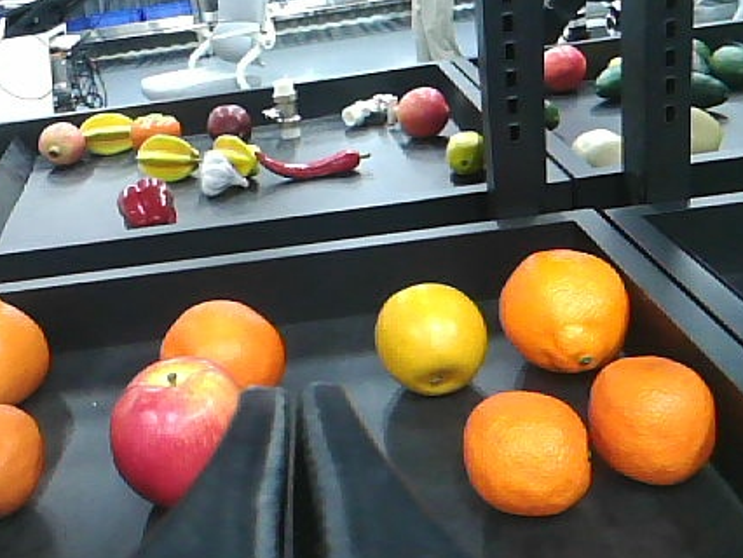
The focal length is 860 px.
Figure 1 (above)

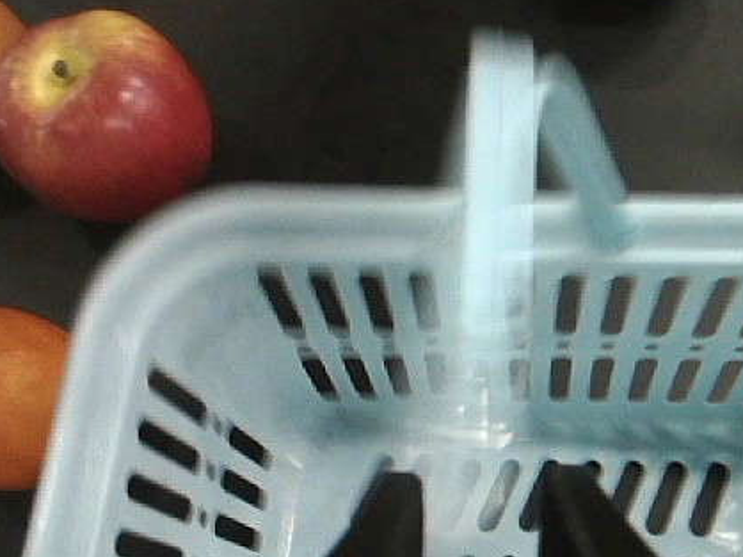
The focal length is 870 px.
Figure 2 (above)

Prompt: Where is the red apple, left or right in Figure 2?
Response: left

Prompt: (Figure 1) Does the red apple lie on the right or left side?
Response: left

